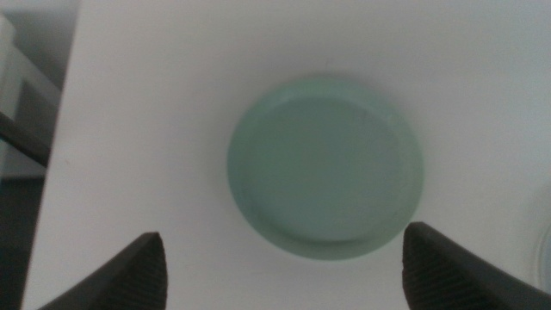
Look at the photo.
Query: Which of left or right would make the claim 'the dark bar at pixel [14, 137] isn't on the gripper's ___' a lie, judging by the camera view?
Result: Left
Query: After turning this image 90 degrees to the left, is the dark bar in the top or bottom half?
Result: Bottom
